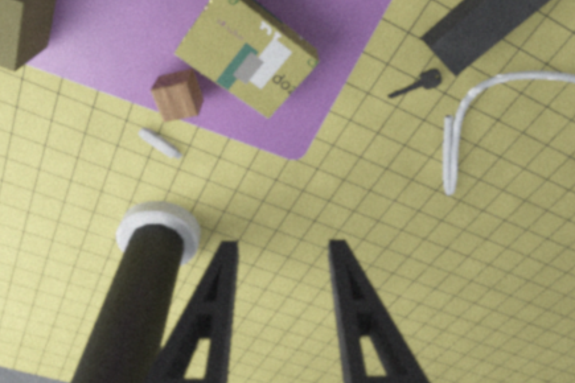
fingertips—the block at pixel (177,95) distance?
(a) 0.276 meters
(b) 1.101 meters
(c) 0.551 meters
(a) 0.276 meters
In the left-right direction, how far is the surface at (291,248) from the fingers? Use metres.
0.013 meters to the right
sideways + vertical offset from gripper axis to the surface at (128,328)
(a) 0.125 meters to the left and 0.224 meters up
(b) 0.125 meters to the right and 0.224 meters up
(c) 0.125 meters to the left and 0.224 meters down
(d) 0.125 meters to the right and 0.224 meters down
(c) 0.125 meters to the left and 0.224 meters down
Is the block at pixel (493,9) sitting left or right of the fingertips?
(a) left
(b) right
(b) right
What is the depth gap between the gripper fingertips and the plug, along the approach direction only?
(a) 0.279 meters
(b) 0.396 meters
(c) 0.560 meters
(a) 0.279 meters
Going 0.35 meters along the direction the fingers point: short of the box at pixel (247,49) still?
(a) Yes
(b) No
(b) No
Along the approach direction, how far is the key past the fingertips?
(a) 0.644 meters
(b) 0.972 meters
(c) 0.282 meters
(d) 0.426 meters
(c) 0.282 meters
